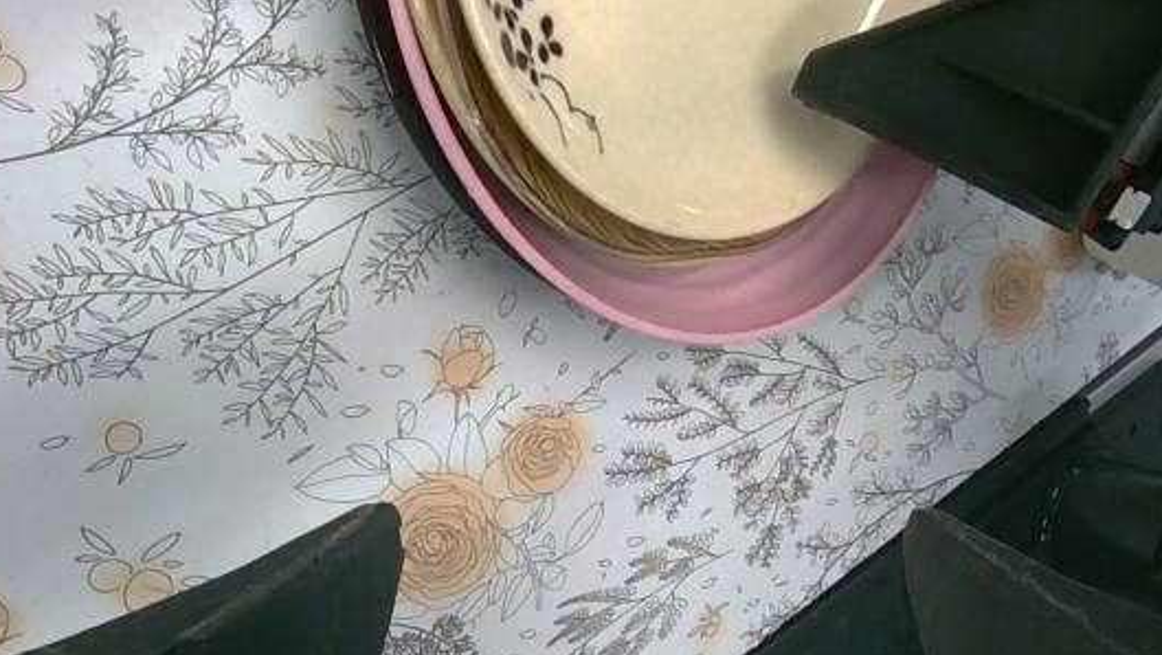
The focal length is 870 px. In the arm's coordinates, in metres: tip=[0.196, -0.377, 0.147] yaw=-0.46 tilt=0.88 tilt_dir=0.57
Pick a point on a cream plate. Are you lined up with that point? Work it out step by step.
Cream plate: pixel (644, 23)
Where the gripper would land if it went straight down: (433, 428)
Offset right in the image ≈ 0.043 m
Offset up in the image ≈ 0.109 m
Image right, in the arm's axes = (cos(yaw), sin(yaw)) = (cos(-0.46), sin(-0.46)) = (0.896, -0.444)
Image up, in the arm's axes = (-sin(yaw), cos(yaw)) = (0.444, 0.896)
Move = offset right · image right + offset up · image up = 0.043 · (0.896, -0.444) + 0.109 · (0.444, 0.896) = (0.087, 0.079) m
Goal = tip + move = (0.196, -0.377) + (0.087, 0.079) = (0.283, -0.298) m
Distance to move = √(0.087² + 0.079²) = 0.118 m
Lined up (within 0.02 m)? 0.118 ≥ 0.02, so no
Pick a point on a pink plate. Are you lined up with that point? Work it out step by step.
Pink plate: pixel (767, 291)
Where the gripper would land if it went straight down: (433, 428)
Offset right in the image ≈ 0.091 m
Offset up in the image ≈ 0.041 m
Image right, in the arm's axes = (cos(yaw), sin(yaw)) = (cos(-0.46), sin(-0.46)) = (0.896, -0.444)
Image up, in the arm's axes = (-sin(yaw), cos(yaw)) = (0.444, 0.896)
Move = offset right · image right + offset up · image up = 0.091 · (0.896, -0.444) + 0.041 · (0.444, 0.896) = (0.100, -0.004) m
Goal = tip + move = (0.196, -0.377) + (0.100, -0.004) = (0.296, -0.381) m
Distance to move = √(0.100² + (-0.004)²) = 0.100 m
Lined up (within 0.02 m)? 0.100 ≥ 0.02, so no
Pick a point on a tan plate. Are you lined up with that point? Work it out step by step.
Tan plate: pixel (484, 119)
Where the gripper would land if it went straight down: (433, 428)
Offset right in the image ≈ 0.000 m
Offset up in the image ≈ 0.080 m
Image right, in the arm's axes = (cos(yaw), sin(yaw)) = (cos(-0.46), sin(-0.46)) = (0.896, -0.444)
Image up, in the arm's axes = (-sin(yaw), cos(yaw)) = (0.444, 0.896)
Move = offset right · image right + offset up · image up = 0.000 · (0.896, -0.444) + 0.080 · (0.444, 0.896) = (0.036, 0.072) m
Goal = tip + move = (0.196, -0.377) + (0.036, 0.072) = (0.232, -0.305) m
Distance to move = √(0.036² + 0.072²) = 0.080 m
Lined up (within 0.02 m)? 0.080 ≥ 0.02, so no
